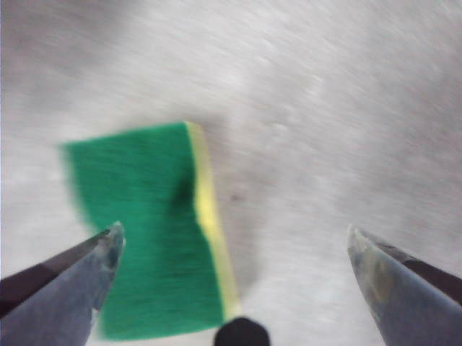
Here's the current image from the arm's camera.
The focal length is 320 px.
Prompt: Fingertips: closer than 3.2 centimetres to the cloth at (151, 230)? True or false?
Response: False.

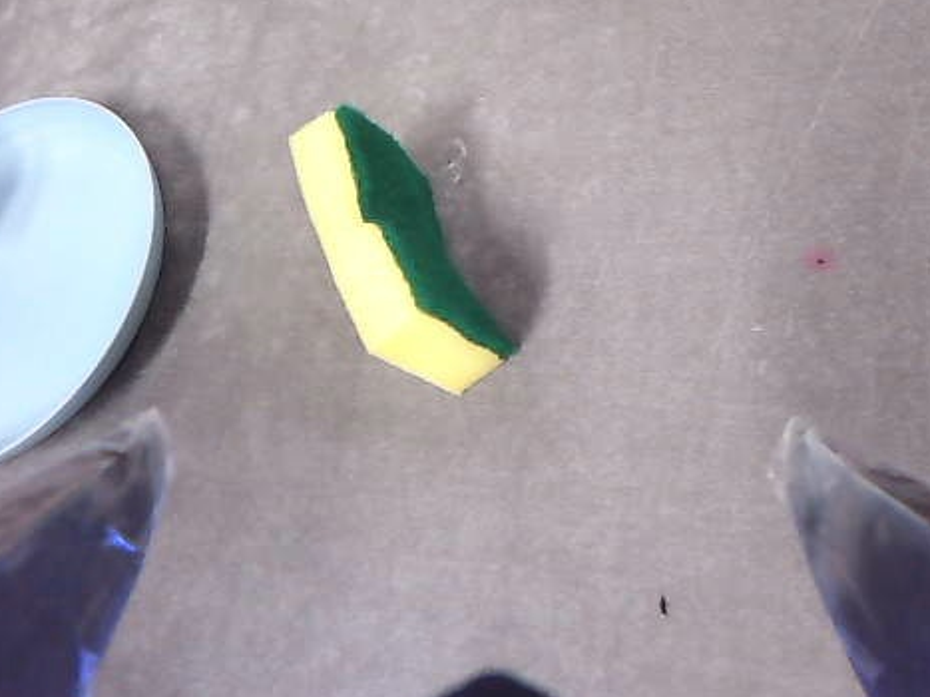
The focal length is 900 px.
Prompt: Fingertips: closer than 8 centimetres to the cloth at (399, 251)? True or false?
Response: False.

